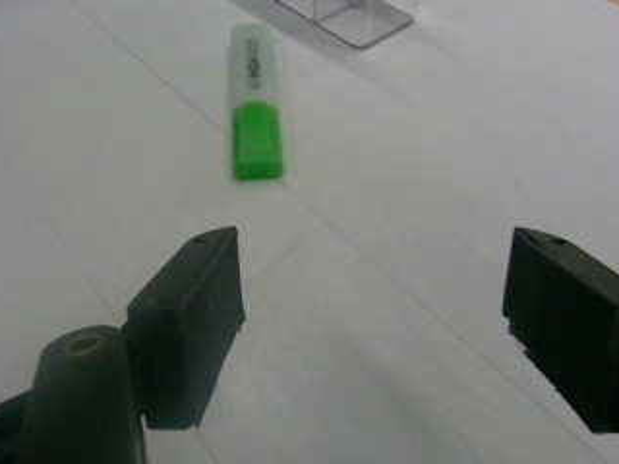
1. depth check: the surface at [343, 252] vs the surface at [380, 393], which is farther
surface at [343, 252]
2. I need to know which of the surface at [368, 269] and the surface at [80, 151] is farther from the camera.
surface at [80, 151]
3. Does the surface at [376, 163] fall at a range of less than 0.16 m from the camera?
No.
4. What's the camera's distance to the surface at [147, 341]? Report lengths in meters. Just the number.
0.069
